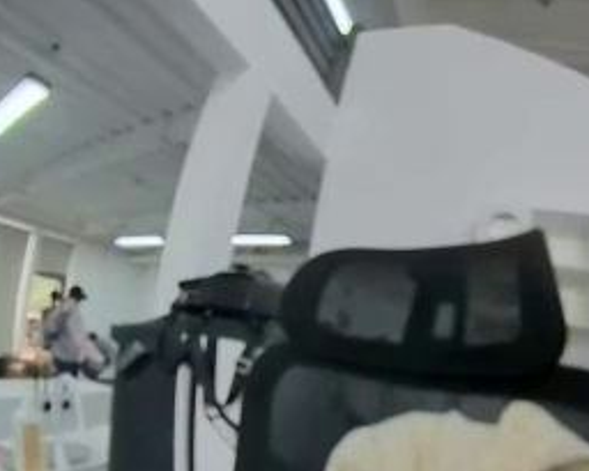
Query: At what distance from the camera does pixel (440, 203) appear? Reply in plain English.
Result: The depth of pixel (440, 203) is 6.9 ft.
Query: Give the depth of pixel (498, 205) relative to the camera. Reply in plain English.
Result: Pixel (498, 205) has a depth from the camera of 5.8 ft.
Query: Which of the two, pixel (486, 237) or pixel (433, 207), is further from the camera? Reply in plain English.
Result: In this photo, of pixel (486, 237) and pixel (433, 207), the more distant one is pixel (433, 207).
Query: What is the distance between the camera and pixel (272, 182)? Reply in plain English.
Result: Pixel (272, 182) sits 12.4 ft from the camera.
